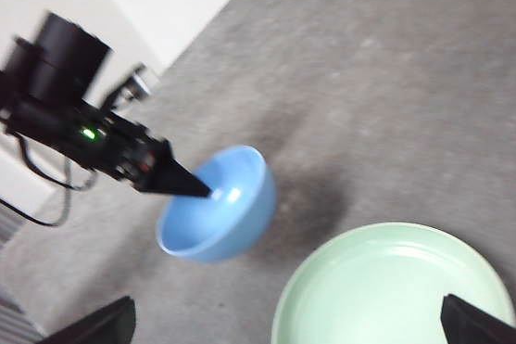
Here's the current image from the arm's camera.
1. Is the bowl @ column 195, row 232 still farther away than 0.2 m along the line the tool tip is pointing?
yes
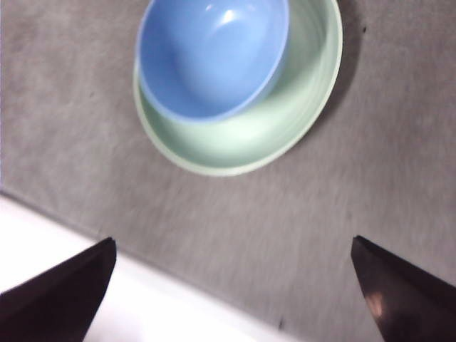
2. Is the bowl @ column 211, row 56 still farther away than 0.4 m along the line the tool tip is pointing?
no
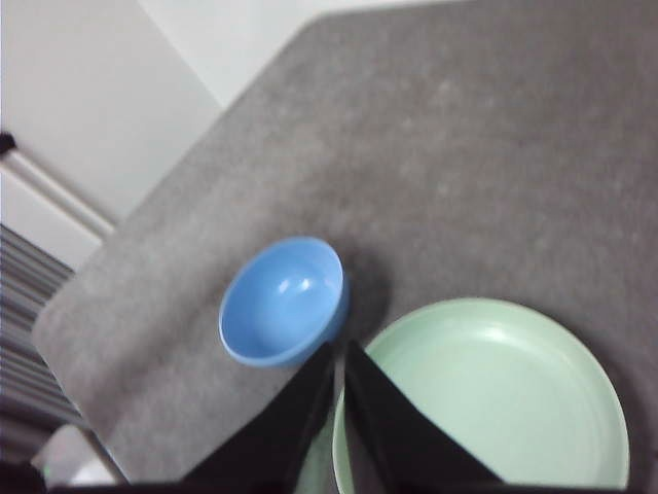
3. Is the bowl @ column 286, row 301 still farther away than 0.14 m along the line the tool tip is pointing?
yes
